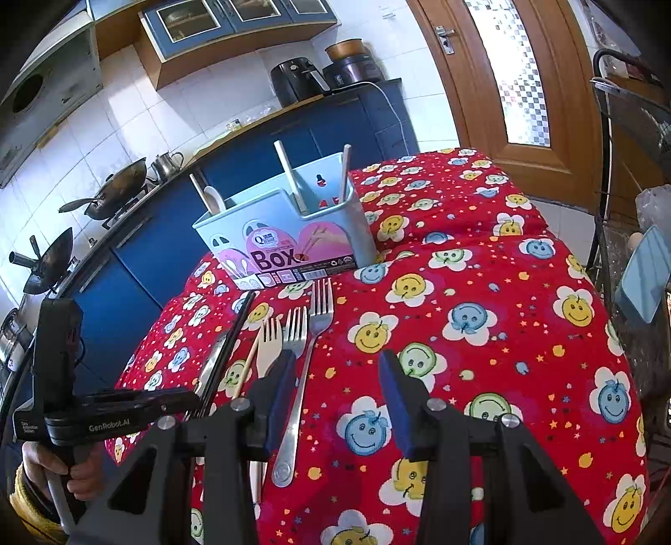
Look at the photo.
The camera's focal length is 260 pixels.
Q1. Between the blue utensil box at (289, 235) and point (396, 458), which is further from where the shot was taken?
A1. blue utensil box at (289, 235)

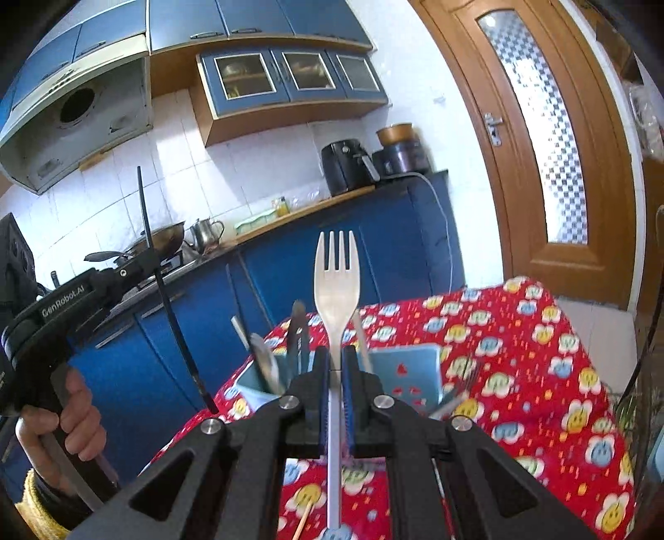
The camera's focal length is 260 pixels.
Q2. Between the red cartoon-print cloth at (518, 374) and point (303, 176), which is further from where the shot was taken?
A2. point (303, 176)

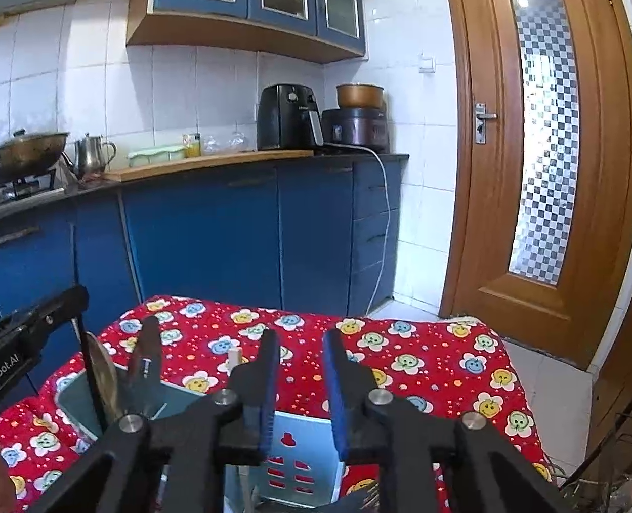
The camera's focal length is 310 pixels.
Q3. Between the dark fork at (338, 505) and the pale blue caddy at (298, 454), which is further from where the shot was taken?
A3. pale blue caddy

